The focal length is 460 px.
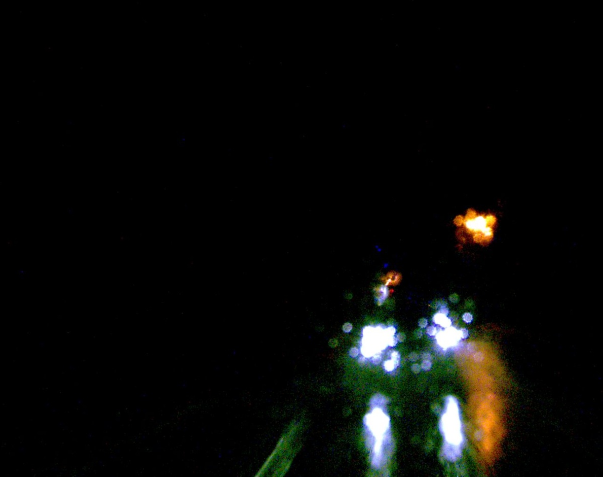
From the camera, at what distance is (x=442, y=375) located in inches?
333

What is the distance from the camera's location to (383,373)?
8668 millimetres

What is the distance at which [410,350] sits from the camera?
338 inches

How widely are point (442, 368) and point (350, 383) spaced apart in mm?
2086

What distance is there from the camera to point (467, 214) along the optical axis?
3275cm

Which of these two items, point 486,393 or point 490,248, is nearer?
point 486,393

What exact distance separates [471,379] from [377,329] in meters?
2.33

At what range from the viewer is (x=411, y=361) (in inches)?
335

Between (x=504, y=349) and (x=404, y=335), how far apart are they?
21.0ft

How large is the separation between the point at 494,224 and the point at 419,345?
25.6 metres

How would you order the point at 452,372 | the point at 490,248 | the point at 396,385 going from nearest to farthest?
the point at 396,385
the point at 452,372
the point at 490,248

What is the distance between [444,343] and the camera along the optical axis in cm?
929

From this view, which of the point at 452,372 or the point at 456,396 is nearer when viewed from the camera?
the point at 456,396

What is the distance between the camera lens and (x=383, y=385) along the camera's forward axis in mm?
8638

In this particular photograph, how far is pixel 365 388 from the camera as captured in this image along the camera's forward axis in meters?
8.98

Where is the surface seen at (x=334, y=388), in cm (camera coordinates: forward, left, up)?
(918, -58, -299)

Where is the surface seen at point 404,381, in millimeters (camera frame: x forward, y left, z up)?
(8603, -1920, -2755)

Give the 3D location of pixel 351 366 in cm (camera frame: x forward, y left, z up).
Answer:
(1243, -128, -345)

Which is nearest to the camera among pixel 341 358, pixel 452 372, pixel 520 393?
pixel 520 393

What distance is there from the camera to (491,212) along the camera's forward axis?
30.2 m

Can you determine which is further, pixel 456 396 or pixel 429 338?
pixel 429 338

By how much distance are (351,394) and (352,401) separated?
0.70 metres

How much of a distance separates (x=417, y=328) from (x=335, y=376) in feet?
8.03
